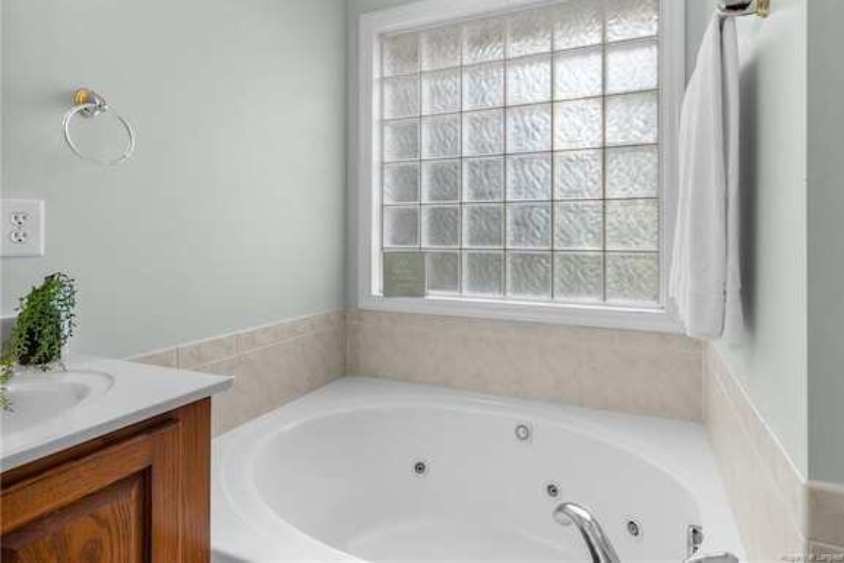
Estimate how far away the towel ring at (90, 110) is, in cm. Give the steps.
Opposite edges: (92, 90), (92, 163)
True size ≈ 17.5 cm
Apparent size = 163 - 90 = 73 px
Focal length ≈ 490 px
Distance = focal length * true size / apparent size = 490 * 17.5 / 73 = 117.5 cm
